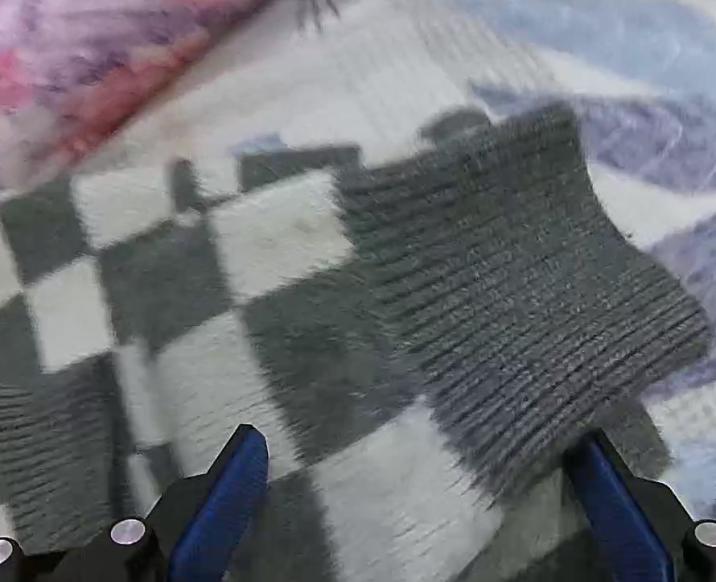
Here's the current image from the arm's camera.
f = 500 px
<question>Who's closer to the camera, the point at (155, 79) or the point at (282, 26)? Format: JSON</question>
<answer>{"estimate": "point at (155, 79)"}</answer>
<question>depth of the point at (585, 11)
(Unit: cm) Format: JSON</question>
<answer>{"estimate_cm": 23.2}</answer>
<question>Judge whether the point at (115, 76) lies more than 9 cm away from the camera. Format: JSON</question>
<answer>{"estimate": true}</answer>
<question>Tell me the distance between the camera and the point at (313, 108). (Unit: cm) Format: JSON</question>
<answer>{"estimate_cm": 22.0}</answer>
